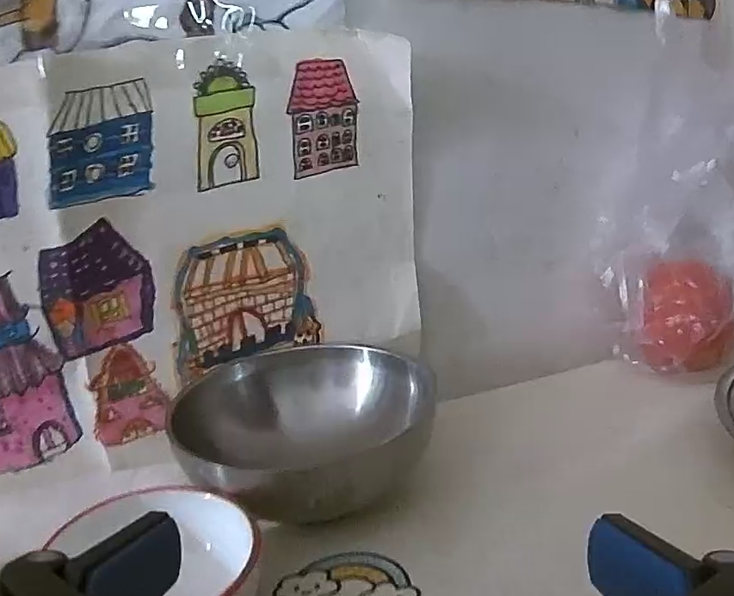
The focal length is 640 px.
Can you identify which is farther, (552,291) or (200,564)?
(552,291)

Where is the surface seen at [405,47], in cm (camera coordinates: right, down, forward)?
(1.9, -13.2, 31.7)

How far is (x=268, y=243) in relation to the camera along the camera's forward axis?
0.340 meters

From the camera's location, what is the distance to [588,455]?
30.5 centimetres

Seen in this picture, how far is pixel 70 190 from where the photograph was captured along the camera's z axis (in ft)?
0.979

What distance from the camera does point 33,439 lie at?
322mm

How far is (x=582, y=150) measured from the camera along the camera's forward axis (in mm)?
380

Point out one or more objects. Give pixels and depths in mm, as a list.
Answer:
- round polished steel bowl [302, 429]: 311 mm
- cloth-covered table [549, 455]: 309 mm

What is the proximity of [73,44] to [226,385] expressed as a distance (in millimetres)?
196

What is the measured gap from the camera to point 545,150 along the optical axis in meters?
0.373

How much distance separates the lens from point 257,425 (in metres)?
0.307

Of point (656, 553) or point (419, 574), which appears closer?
point (656, 553)

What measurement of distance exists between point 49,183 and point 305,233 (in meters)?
0.140

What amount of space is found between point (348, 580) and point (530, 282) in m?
0.225

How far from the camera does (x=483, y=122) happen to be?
1.174ft

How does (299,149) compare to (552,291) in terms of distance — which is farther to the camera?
(552,291)

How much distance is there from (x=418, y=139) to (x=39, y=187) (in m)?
0.206

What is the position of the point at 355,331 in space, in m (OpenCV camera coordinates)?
(-0.006, 0.019, 0.360)
